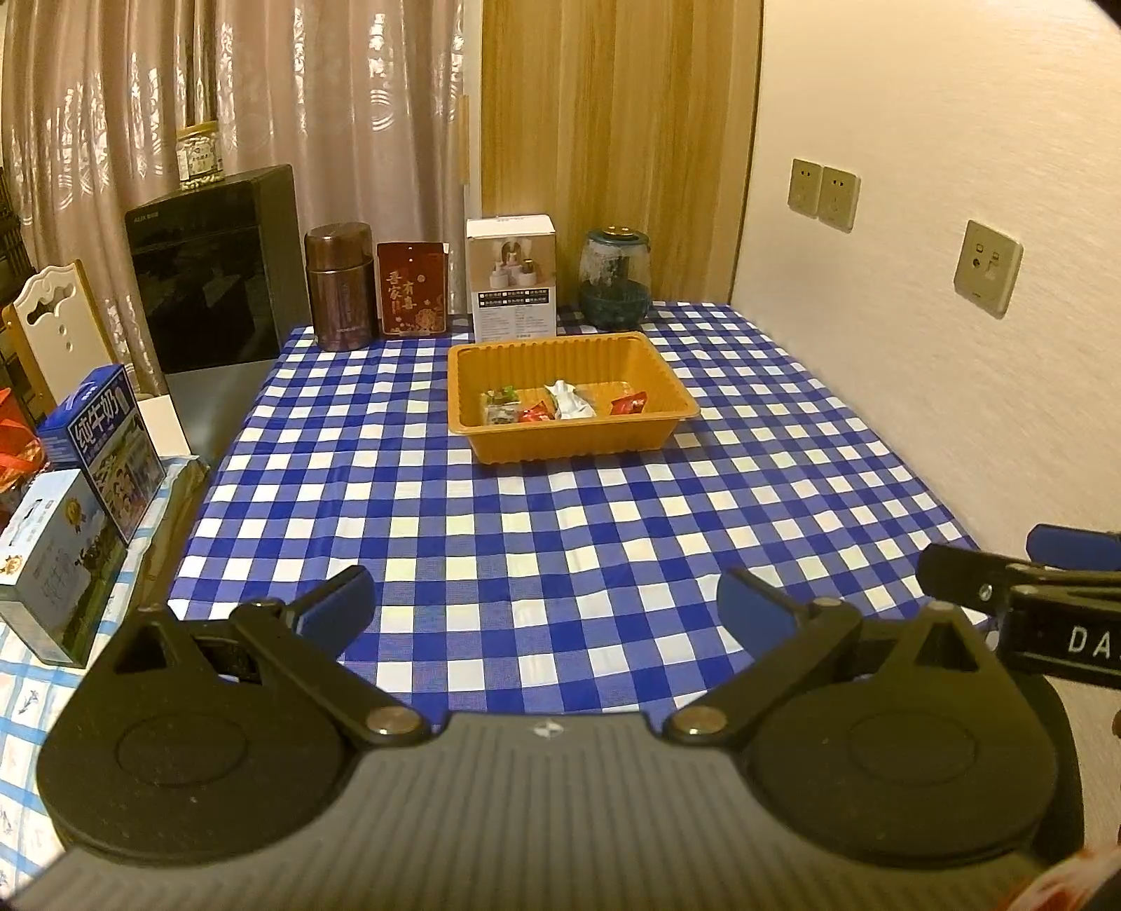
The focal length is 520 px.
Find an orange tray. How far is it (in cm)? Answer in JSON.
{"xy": [570, 441], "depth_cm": 57.6}
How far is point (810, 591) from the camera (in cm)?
43.1
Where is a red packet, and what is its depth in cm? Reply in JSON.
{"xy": [413, 286], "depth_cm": 79.0}
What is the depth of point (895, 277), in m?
0.569
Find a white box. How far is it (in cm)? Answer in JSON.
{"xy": [513, 276], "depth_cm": 77.7}
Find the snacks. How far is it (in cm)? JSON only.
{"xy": [560, 405], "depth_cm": 64.1}
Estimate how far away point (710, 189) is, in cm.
87.8
